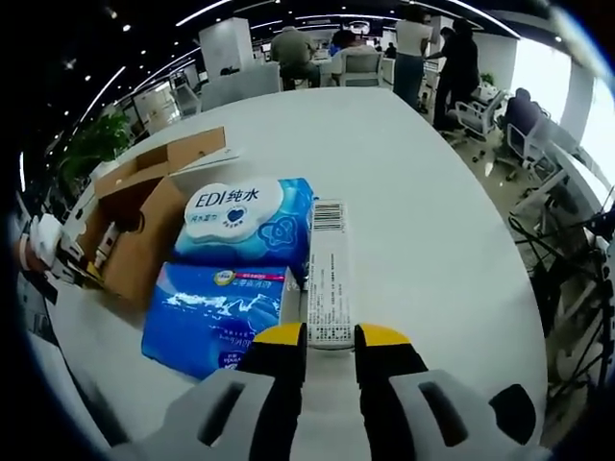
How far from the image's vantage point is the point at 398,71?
1.542 meters

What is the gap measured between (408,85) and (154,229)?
2506 mm

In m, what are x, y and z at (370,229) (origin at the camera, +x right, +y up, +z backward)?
(0.058, 0.007, -0.228)

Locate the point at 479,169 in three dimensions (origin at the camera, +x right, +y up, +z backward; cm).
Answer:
(165.2, 68.0, -152.9)

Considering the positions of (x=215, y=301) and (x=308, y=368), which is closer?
(x=215, y=301)

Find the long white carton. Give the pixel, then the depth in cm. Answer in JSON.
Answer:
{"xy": [331, 279], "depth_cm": 12.1}

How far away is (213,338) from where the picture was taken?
105 mm

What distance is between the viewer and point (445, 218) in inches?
8.98

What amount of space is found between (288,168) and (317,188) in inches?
2.98

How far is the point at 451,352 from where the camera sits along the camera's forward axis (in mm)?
133

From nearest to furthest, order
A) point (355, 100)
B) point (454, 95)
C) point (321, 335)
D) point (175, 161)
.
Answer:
point (321, 335) < point (175, 161) < point (355, 100) < point (454, 95)

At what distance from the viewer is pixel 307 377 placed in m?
0.138

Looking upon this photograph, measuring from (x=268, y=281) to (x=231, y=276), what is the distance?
0.030 metres

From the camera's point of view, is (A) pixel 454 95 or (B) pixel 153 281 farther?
(A) pixel 454 95

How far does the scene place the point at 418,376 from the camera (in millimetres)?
55

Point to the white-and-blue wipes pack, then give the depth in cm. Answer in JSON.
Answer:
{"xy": [245, 223], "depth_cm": 15.8}

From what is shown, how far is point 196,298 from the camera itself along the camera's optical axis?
124 millimetres

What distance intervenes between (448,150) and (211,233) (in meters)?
0.441

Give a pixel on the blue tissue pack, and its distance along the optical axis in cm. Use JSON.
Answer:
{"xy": [216, 313], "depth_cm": 11.5}

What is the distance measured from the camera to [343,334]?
104 millimetres
